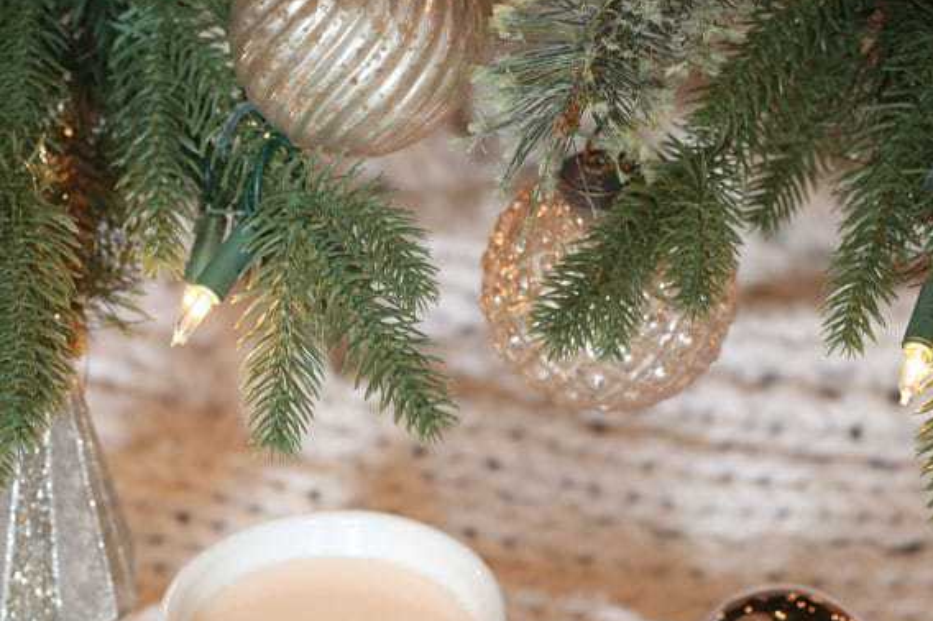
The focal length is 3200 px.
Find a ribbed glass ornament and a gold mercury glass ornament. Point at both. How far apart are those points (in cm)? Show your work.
Ribbed glass ornament: at (583, 370), depth ≈ 90.1 cm
Gold mercury glass ornament: at (357, 28), depth ≈ 83.9 cm
Offset across the image ≈ 10.5 cm
Depth offset = 90.1 - 83.9 = 6.2 cm
Distance = √(offset across the image² + depth offset²) = √(10.5² + 6.2²) = 12.2 cm
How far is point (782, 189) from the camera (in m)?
0.880
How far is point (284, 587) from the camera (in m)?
0.895
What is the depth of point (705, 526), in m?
1.084
